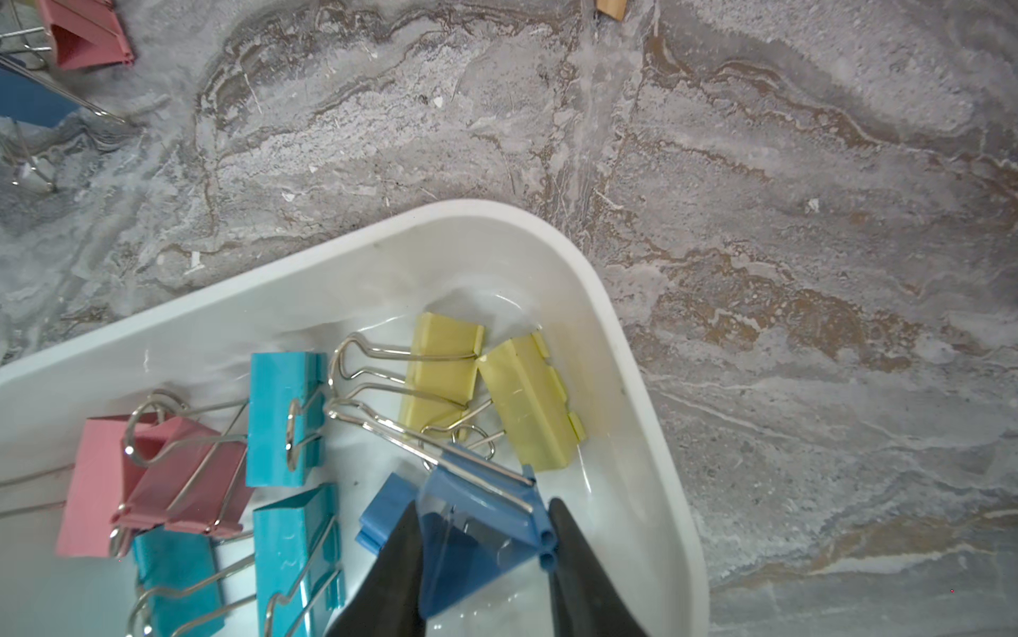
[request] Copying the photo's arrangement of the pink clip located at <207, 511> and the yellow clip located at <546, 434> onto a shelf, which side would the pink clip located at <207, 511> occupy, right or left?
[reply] left
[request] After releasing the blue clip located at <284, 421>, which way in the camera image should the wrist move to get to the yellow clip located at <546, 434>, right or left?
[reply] right
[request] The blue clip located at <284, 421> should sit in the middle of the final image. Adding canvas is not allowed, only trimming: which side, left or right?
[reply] right
